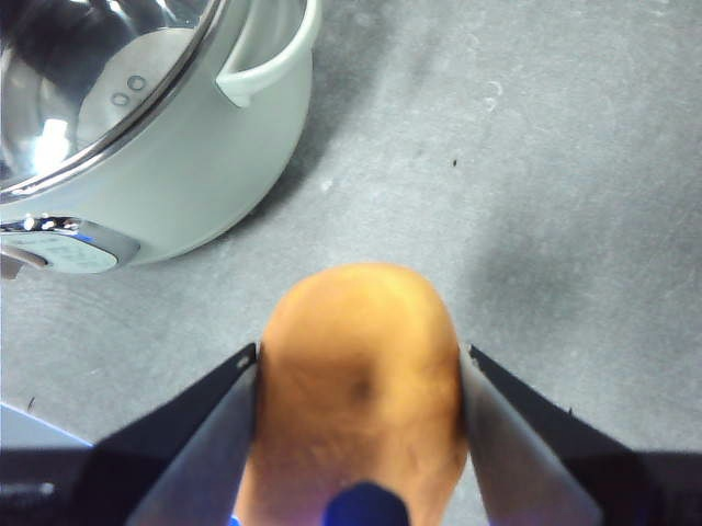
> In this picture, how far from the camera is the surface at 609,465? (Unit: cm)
6.8 centimeters.
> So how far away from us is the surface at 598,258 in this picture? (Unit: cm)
29.5 centimeters.
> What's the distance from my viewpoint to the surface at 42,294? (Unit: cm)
35.9 centimeters.
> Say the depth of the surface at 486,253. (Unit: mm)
308 millimeters.
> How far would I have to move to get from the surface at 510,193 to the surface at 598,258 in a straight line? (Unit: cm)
6.5 centimeters.
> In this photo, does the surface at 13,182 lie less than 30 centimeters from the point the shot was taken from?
Yes.
